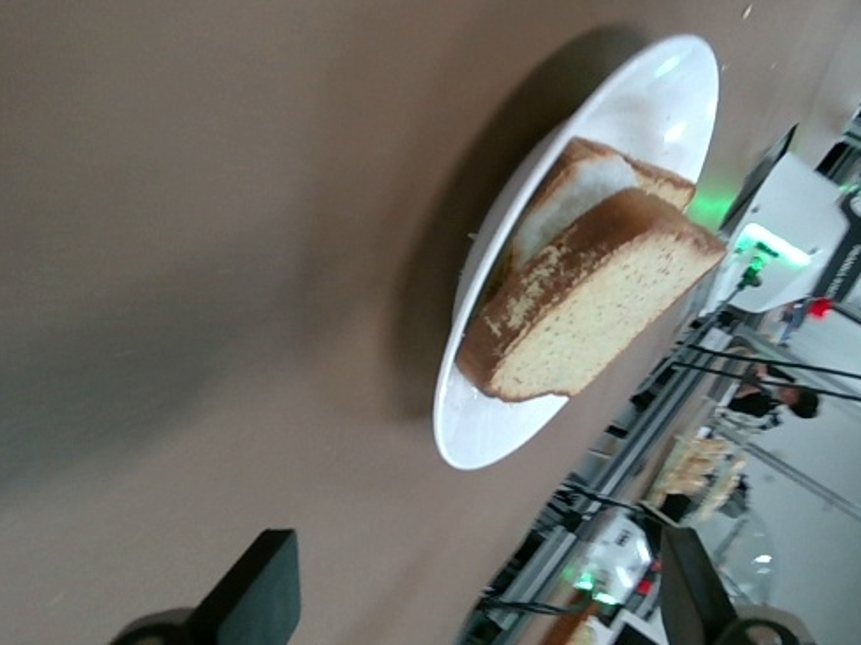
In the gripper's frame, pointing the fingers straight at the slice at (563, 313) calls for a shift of 24 mm to the right and 46 mm up.
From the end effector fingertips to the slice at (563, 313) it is 104 mm.
